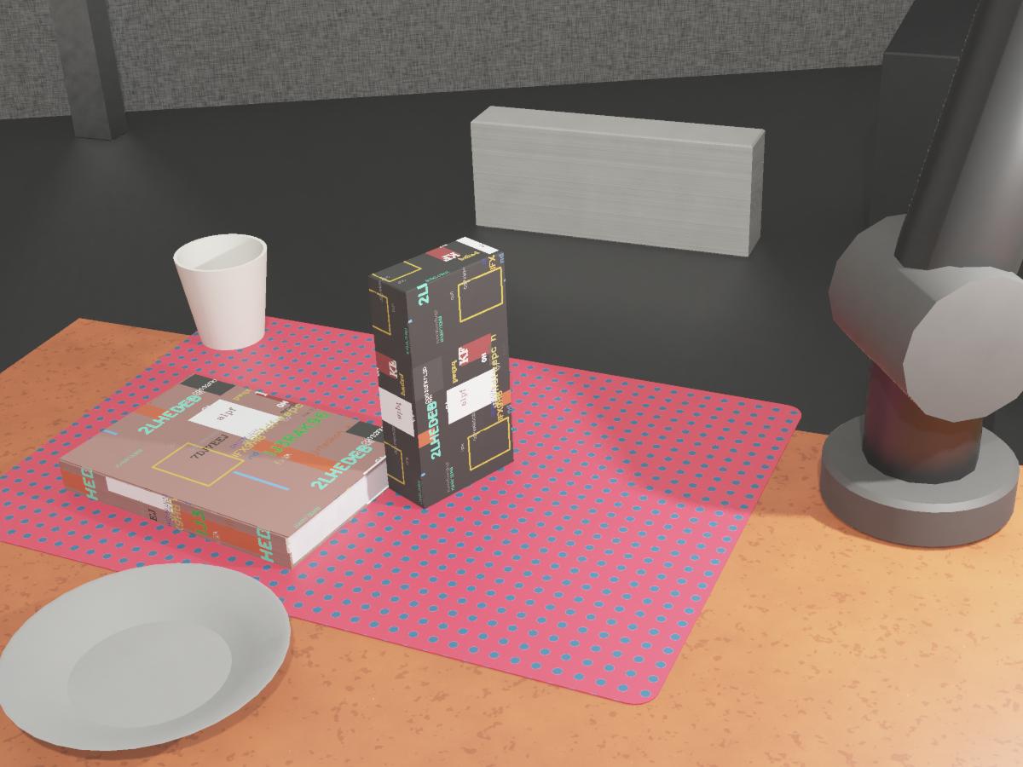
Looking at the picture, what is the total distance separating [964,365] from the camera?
0.897 metres

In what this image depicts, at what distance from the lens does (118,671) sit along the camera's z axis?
874mm

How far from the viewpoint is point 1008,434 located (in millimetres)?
2571

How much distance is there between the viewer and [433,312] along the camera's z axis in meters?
0.960

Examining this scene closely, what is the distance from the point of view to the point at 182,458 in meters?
1.044

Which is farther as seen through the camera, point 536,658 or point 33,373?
point 33,373

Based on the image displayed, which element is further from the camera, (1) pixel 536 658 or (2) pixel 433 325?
(2) pixel 433 325

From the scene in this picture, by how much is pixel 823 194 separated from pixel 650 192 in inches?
21.62

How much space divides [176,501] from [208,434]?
88mm

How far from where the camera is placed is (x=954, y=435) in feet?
3.094

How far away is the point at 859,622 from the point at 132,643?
1.476 ft

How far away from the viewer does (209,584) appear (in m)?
0.927

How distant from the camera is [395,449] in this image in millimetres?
1018

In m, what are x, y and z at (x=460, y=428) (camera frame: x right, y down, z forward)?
(-0.036, 0.031, 1.016)

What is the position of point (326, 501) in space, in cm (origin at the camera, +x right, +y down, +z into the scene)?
(-12.6, 8.1, 98.6)

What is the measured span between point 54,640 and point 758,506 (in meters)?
0.473

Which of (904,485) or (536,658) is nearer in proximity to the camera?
(536,658)
